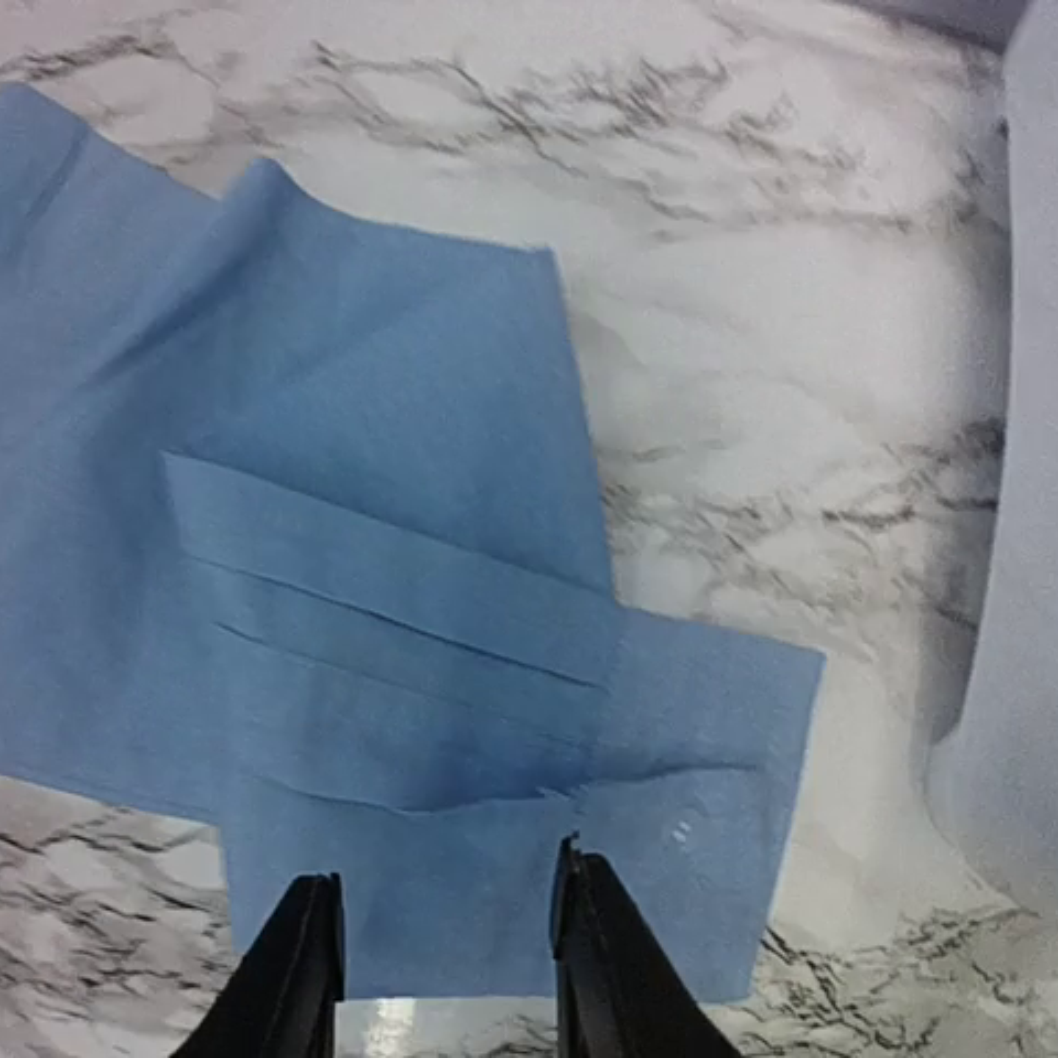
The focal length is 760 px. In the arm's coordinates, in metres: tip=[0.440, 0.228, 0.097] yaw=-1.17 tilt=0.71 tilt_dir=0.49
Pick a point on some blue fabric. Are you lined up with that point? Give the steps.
Blue fabric: at (162, 497)
Where the gripper would land if lowered straight down: (451, 828)
Offset right in the image ≈ -0.074 m
Offset up in the image ≈ 0.082 m
Image right, in the arm's axes = (cos(yaw), sin(yaw)) = (cos(-1.17), sin(-1.17)) = (0.390, -0.921)
Image up, in the arm's axes = (-sin(yaw), cos(yaw)) = (0.921, 0.390)
Move = offset right × image right + offset up × image up = -0.074 × (0.390, -0.921) + 0.082 × (0.921, 0.390) = (0.047, 0.100) m
Goal = tip + move = (0.440, 0.228) + (0.047, 0.100) = (0.487, 0.328) m
Length of the move = √(0.047² + 0.100²) = 0.110 m
Lined up (within 0.02 m)? 0.110 ≥ 0.02, so no
